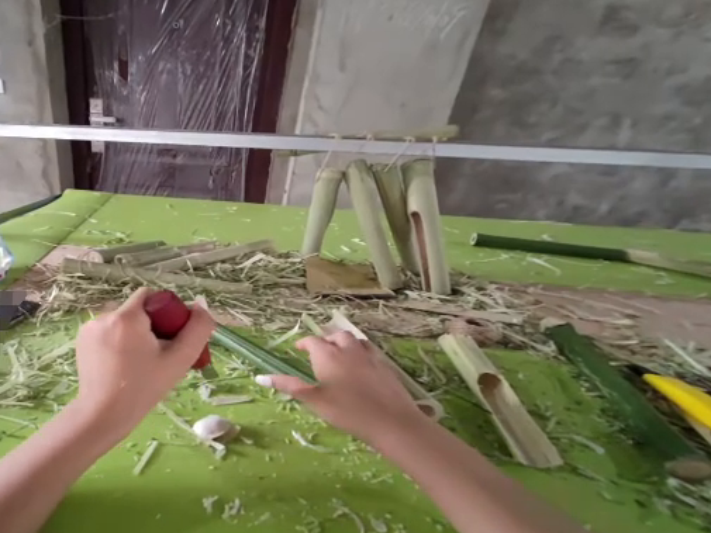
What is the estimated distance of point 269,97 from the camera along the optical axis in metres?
1.903

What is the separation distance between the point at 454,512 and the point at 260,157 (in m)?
1.949

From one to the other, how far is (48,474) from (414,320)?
1.620ft

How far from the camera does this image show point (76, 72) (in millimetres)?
1712

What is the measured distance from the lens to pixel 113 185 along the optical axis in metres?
2.004

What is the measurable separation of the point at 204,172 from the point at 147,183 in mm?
300

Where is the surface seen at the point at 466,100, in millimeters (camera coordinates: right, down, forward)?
(466, -1037, 2452)

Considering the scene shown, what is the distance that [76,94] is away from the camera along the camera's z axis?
174.5cm

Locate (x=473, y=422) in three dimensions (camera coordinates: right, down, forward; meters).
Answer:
(0.089, 0.173, 0.430)

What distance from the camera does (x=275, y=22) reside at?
70.45 inches

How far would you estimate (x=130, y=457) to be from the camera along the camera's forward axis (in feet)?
0.905

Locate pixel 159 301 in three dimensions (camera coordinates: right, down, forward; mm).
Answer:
(-119, 29, 260)

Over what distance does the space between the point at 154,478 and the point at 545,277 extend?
0.825 meters

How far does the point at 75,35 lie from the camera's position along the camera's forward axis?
1.636m

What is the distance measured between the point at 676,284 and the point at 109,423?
3.466ft

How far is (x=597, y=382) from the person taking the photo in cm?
53.5

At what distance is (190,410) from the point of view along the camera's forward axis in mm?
344
